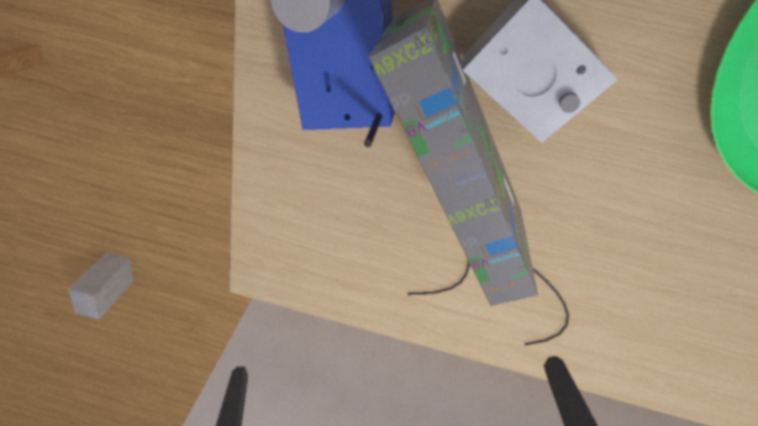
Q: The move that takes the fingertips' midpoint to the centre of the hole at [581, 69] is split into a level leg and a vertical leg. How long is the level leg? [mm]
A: 102
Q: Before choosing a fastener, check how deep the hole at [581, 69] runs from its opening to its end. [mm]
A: 7
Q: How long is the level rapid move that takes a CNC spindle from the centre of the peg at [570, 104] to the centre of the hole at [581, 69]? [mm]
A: 23
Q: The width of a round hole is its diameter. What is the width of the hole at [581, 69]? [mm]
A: 7
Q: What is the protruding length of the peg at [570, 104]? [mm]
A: 8
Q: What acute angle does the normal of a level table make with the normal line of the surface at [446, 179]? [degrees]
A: 0
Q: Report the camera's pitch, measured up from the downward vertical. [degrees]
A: 33
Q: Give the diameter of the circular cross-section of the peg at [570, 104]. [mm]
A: 14
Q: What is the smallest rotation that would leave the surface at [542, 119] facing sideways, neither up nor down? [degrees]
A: 90
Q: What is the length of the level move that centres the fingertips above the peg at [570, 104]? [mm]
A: 100
